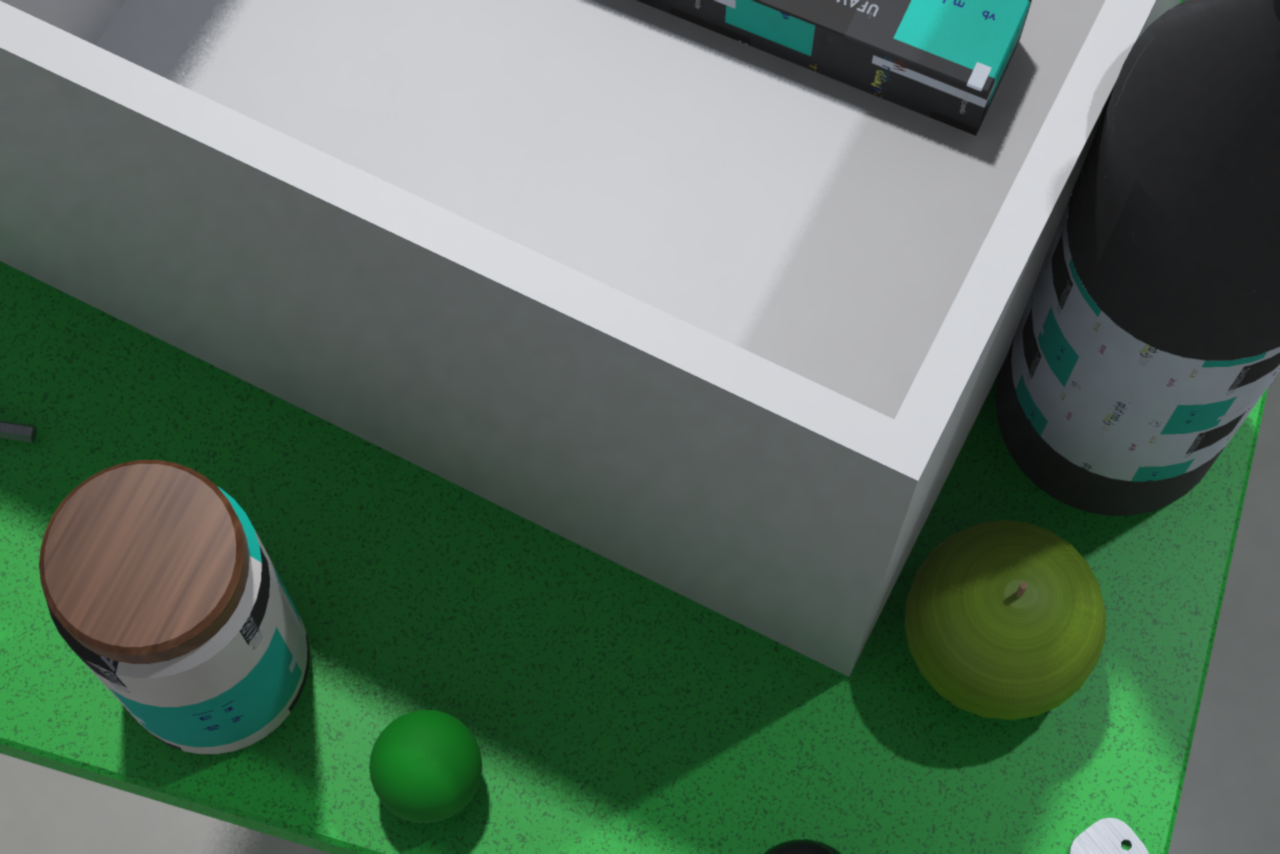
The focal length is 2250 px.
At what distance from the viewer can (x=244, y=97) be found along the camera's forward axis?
0.910 meters

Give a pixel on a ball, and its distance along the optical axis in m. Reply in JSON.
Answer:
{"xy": [425, 766], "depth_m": 0.777}

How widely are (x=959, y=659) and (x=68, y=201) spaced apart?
0.345 meters

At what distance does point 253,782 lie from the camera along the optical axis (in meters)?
0.815

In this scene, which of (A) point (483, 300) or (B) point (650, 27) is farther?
(B) point (650, 27)

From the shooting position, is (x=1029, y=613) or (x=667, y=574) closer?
(x=1029, y=613)

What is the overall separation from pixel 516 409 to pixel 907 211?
0.743ft

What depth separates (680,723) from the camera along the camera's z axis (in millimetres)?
822

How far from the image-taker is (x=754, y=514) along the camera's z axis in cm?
71.6

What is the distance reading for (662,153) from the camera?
0.901 metres

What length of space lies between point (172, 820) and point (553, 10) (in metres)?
0.797

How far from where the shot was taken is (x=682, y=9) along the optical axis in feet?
3.002

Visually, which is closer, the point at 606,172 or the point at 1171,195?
the point at 1171,195

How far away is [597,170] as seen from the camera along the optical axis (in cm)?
89.8

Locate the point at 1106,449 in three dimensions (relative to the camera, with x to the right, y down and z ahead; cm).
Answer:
(16.4, 0.8, 79.1)

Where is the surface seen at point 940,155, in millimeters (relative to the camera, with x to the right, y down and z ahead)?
(120, -109, 901)

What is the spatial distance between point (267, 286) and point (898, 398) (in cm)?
25.3

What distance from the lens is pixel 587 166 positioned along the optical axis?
2.949 feet
